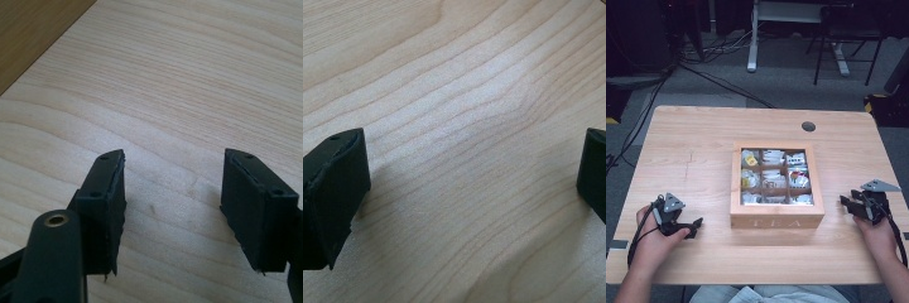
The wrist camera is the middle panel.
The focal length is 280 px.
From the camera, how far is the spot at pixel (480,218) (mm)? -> 95
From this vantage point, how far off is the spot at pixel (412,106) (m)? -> 0.114
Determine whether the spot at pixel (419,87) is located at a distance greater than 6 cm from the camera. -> Yes
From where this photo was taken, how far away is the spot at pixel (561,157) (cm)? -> 10.5
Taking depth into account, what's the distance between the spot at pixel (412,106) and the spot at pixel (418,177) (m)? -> 0.031
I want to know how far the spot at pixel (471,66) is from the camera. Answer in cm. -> 12.4
